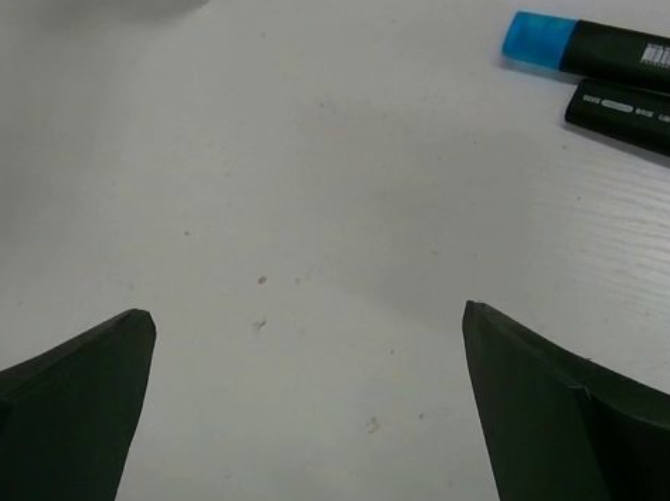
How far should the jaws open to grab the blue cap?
Approx. 3.1 cm.
